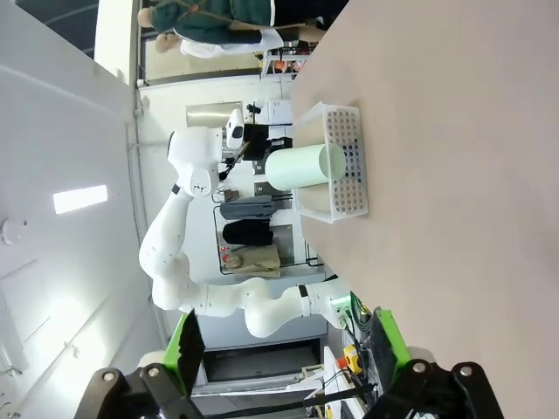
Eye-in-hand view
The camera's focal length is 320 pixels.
Can you tell if the mint cup located at 301,166 is more than 1 m away from the camera?
Answer:
No.
Can you tell if point 208,257 is more than 2.4 m away from the camera?
Answer:
Yes.
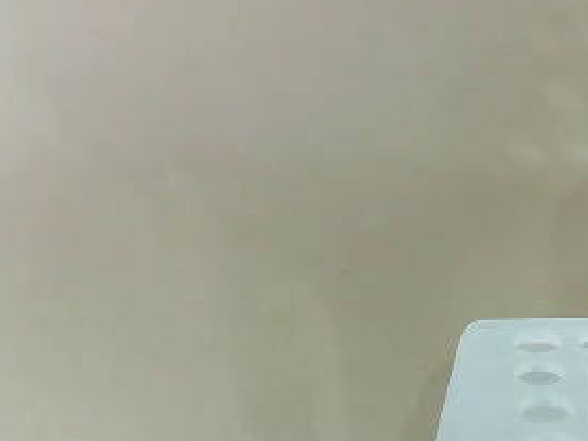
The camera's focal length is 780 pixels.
Can you tell if point 325,195 is more than 0.22 m away from the camera?
Answer:
No.
Can you tell if point 271,407 is more than 0.44 m away from the camera?
Answer:
No.
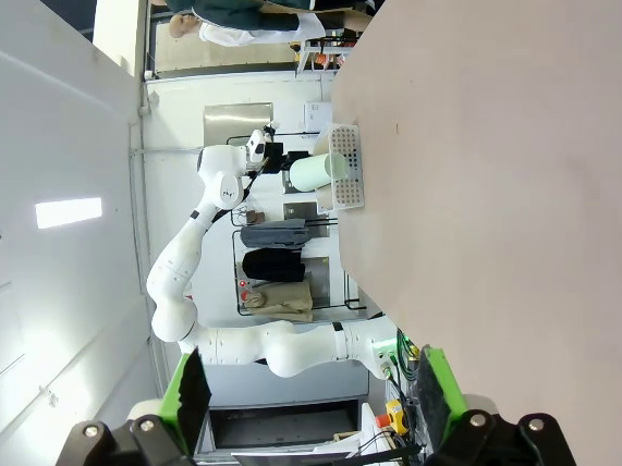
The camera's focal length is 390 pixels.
Can you tell if the basket located at 346,179 is more than 0.4 m away from the camera?
Answer:
Yes.
Can you tell if point 194,402 is more than 0.06 m away from the camera?
Answer:
Yes.
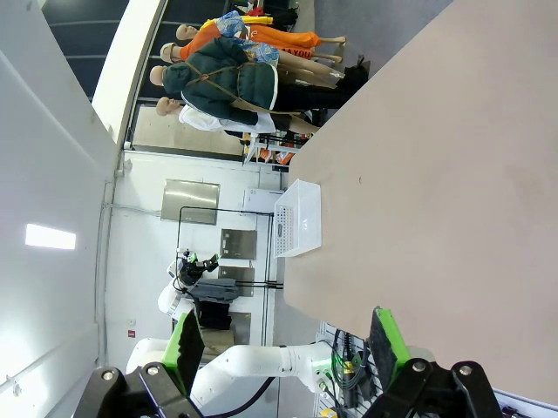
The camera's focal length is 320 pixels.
Can you tell if point 166,326 is more than 2.6 m away from the camera?
Answer:
Yes.
Can you tell if the basket located at 298,218 is more than 0.5 m away from the camera?
Answer:
Yes.
